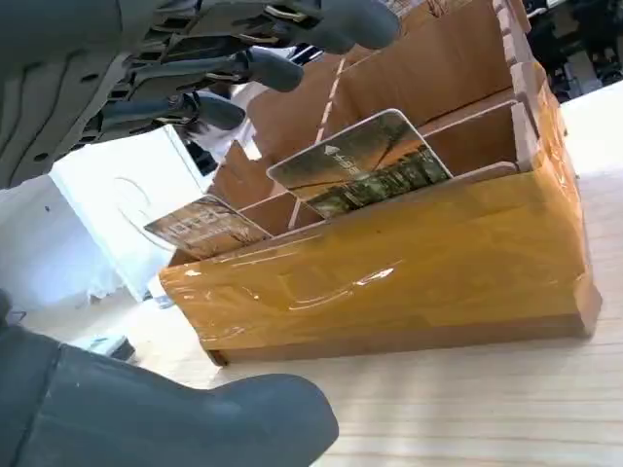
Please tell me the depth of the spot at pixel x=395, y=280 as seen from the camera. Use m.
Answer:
Approximately 0.164 metres.
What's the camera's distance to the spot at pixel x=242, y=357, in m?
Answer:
I'd estimate 0.241 metres.
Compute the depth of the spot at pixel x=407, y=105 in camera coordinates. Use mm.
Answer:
277 millimetres.
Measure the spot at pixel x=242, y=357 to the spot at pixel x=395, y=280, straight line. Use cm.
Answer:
I get 11.9 centimetres.
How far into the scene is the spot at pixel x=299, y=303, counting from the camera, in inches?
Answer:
Close to 7.6 inches.
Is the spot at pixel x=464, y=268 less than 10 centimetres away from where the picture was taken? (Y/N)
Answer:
N
